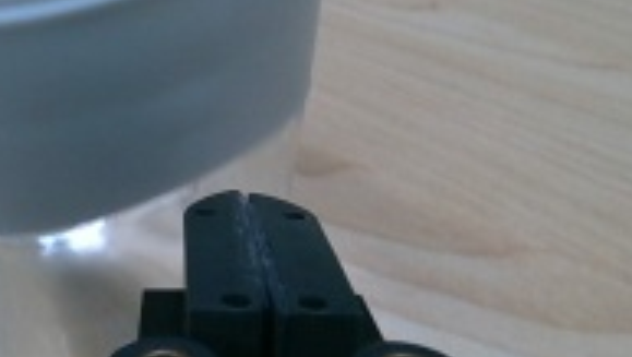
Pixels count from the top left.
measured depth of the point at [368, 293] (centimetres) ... 18.8
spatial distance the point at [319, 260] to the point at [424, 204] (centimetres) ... 12.5
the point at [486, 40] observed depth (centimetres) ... 27.6
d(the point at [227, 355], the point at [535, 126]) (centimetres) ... 18.8
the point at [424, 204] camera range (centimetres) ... 21.3
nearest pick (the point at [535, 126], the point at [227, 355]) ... point at [227, 355]
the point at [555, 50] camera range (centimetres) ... 27.6
